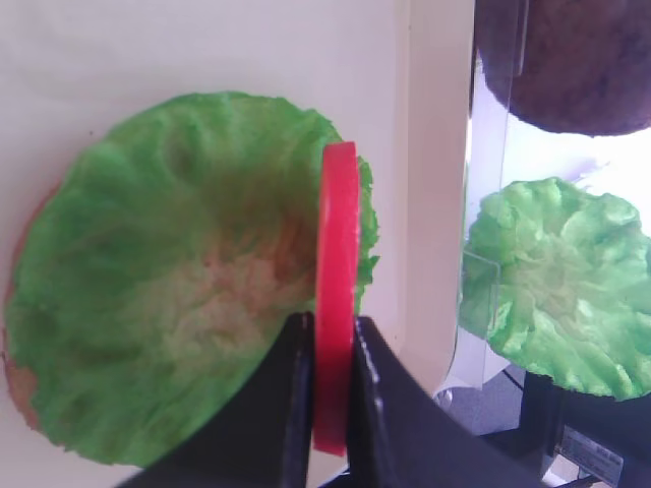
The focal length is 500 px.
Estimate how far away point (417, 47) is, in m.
0.196
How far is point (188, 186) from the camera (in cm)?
13.5
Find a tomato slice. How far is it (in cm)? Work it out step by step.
Location: (340, 178)
Endpoints: (330, 453), (342, 143)
Size in pixels = √((342 - 330)² + (453 - 143)²) = 310 px
Actual size ≈ 6.6 cm
Depth = focal length · actual size / size in pixels = 500 · 6.6 / 310 = 10.6 cm
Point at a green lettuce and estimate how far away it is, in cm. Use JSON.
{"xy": [571, 249], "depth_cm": 24.1}
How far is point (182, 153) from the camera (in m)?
0.131
